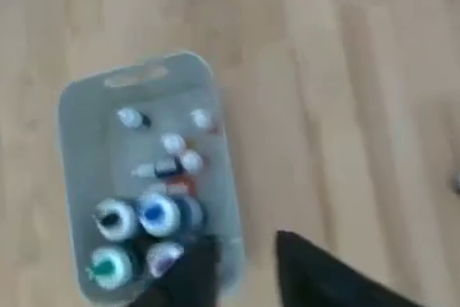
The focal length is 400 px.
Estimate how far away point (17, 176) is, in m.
0.441
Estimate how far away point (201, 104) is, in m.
0.395
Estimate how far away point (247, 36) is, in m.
0.393
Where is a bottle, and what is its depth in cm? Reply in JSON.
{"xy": [172, 212], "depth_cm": 29.3}
